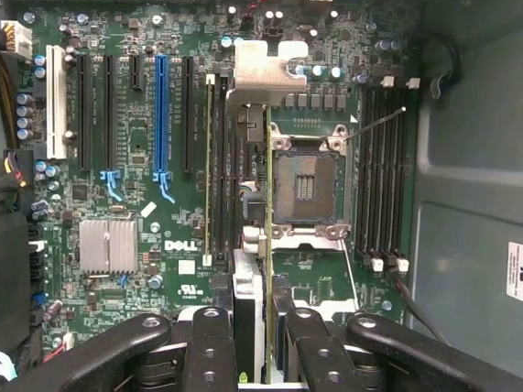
The heatsink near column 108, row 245 narrower than 2.2 centimeters? (Y/N)
=> N
From what you can see on screen, is the motherboard near column 149, row 169 up or down from the heatsink?
=> up
Which way must the heatsink move to be centred horizontally in the photo, right or left?
=> right
